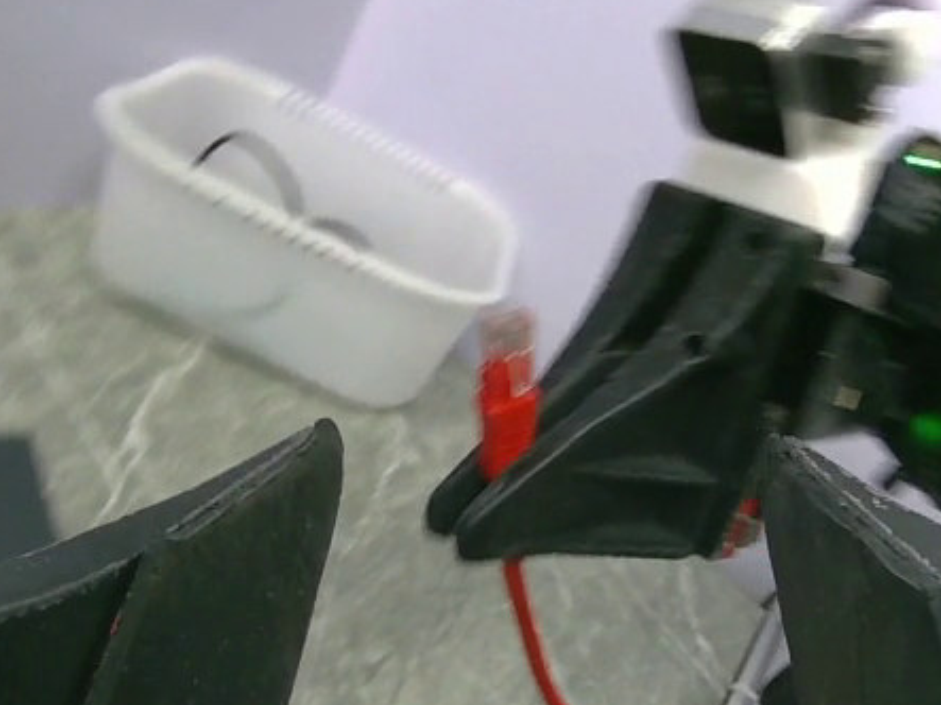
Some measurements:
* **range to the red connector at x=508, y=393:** 20 centimeters
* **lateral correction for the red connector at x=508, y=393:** Left
